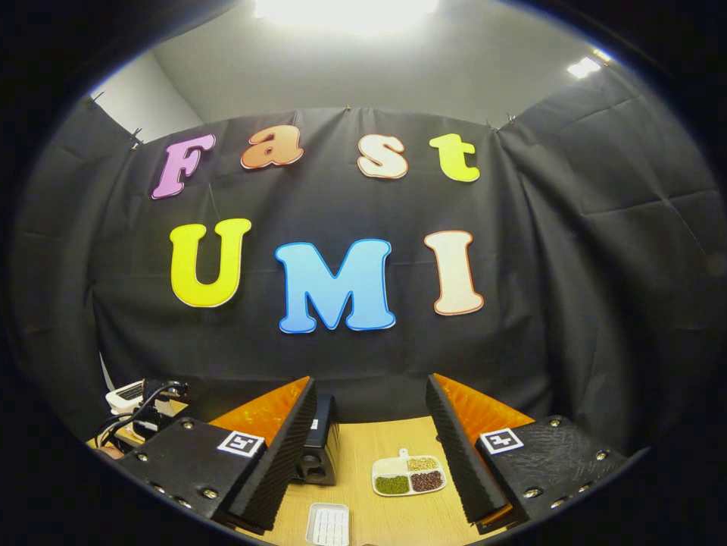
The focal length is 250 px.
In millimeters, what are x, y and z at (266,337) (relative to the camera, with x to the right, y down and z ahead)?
(-284, 214, 647)

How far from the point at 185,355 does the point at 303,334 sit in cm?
44.3

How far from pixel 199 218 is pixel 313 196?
40.8 centimetres

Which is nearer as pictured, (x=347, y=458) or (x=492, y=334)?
(x=347, y=458)

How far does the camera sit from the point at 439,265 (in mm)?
709

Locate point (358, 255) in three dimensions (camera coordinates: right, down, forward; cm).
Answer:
(-1.4, -5.9, 70.3)

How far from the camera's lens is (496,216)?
2.447 feet

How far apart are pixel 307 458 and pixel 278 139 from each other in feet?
3.417

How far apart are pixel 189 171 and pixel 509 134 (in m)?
1.290

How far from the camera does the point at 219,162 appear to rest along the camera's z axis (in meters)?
0.691

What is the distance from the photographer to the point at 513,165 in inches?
29.01

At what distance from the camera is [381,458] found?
0.426 meters

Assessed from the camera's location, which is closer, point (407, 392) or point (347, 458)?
point (347, 458)

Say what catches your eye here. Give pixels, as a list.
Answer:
- small white tray [329, 523]

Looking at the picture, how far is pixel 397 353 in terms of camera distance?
0.669 meters

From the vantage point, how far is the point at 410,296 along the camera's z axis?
2.294ft

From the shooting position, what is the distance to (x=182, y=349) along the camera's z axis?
1.978 ft

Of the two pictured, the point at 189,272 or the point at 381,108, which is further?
the point at 381,108
